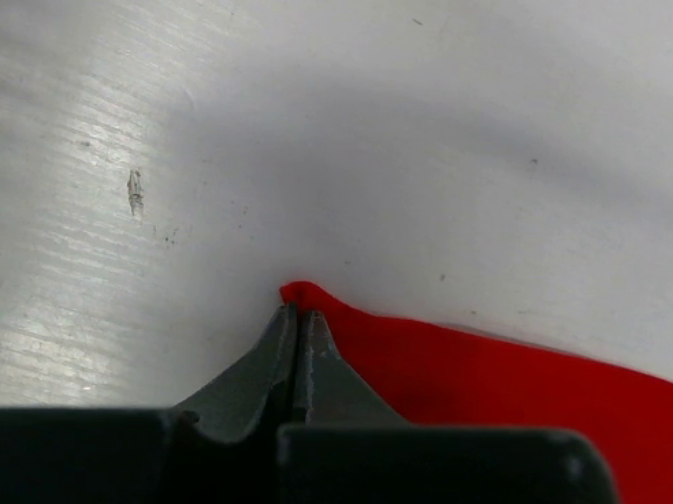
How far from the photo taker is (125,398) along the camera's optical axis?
14.7cm

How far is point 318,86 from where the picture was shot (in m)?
0.14

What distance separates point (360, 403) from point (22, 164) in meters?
0.11

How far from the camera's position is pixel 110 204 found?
13.8 centimetres

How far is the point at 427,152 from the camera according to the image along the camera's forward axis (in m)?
0.15

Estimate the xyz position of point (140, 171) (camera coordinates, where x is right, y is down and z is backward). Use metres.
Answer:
(-0.051, -0.021, -0.138)

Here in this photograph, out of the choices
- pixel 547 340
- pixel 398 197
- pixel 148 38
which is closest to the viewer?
pixel 148 38

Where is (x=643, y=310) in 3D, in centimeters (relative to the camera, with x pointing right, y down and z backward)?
(10.4, 2.0, -18.2)

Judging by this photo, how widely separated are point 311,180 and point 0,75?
0.265 feet

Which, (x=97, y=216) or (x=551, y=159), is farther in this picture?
(x=551, y=159)

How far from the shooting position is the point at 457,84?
153 mm

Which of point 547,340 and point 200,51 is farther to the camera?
point 547,340

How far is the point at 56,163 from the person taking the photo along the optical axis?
0.13 meters

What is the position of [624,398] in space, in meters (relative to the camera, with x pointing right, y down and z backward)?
(0.099, 0.050, -0.183)

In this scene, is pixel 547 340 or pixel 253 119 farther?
pixel 547 340

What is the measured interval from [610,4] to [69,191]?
162mm

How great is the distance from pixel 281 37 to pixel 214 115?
0.03 metres

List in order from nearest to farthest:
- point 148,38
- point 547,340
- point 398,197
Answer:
point 148,38
point 398,197
point 547,340

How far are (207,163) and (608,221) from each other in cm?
12.6

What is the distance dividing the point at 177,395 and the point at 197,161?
0.217 ft

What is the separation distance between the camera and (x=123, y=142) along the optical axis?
5.35 inches

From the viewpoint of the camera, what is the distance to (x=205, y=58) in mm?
137

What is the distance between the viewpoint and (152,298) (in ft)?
0.47
